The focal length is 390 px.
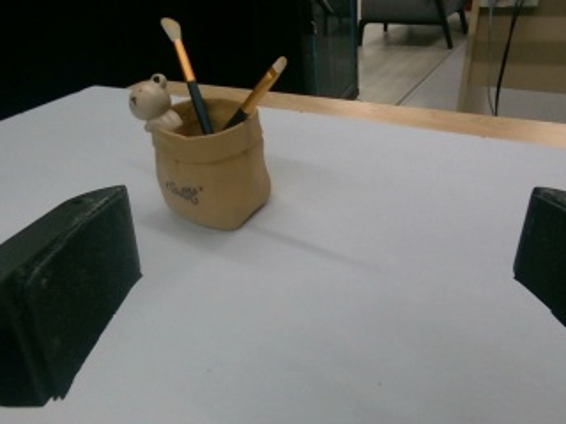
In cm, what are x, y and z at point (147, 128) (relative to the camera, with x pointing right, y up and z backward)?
(-9.0, 5.6, -26.2)

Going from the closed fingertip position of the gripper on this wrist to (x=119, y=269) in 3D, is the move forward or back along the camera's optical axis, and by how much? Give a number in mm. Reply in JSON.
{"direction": "back", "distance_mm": 30}

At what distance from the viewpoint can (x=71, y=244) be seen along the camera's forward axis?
68mm

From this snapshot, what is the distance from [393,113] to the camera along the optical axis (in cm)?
46.9

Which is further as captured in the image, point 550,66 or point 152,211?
point 550,66

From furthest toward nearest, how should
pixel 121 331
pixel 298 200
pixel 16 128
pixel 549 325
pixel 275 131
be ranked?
pixel 16 128
pixel 275 131
pixel 298 200
pixel 121 331
pixel 549 325

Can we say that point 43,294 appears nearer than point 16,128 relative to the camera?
Yes

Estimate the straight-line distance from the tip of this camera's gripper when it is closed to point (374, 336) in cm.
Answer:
10.7

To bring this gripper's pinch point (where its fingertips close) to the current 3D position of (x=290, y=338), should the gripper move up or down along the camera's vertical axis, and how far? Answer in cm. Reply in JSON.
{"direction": "down", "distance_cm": 6.0}

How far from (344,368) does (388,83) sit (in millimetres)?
2522

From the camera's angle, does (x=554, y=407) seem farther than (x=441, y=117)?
No

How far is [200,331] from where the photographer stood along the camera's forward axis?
0.215 metres

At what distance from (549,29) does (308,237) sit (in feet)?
4.529

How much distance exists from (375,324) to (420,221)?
9.5 cm

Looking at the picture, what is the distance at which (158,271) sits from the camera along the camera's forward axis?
0.261 metres

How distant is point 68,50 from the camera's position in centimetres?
117.4

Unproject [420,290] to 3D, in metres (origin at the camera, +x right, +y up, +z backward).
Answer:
(0.079, -0.045, -0.217)

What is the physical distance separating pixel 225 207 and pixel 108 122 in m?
0.314

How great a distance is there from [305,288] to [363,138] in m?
0.205

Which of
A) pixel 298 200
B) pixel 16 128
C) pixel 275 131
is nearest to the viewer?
pixel 298 200

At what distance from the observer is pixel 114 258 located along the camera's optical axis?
0.080 m

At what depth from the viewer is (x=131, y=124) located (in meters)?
0.487

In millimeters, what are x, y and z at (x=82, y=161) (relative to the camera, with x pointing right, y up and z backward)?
(-211, 53, -418)

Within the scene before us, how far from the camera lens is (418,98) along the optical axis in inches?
85.56

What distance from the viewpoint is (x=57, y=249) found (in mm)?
64

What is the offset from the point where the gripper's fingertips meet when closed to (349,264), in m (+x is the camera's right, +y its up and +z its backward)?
(0.027, -0.027, -0.130)

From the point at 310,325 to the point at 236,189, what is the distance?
109 mm
